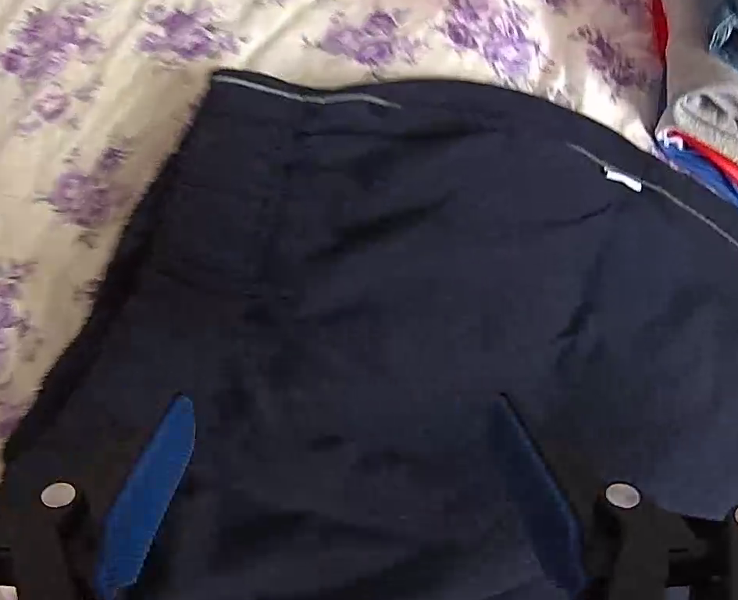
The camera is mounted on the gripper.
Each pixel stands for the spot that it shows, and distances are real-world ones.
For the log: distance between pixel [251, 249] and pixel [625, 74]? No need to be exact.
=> I get 294 millimetres.
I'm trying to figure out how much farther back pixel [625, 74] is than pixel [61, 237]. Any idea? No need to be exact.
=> My estimate is 81 millimetres.
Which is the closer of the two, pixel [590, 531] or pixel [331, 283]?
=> The nearer one is pixel [590, 531].
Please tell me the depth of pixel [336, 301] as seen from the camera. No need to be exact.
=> About 209 millimetres.
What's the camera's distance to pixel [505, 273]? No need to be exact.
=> It's roughly 228 millimetres from the lens.
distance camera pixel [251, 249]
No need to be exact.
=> It's about 208 millimetres away.
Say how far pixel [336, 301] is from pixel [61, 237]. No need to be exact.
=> 148 millimetres or so.
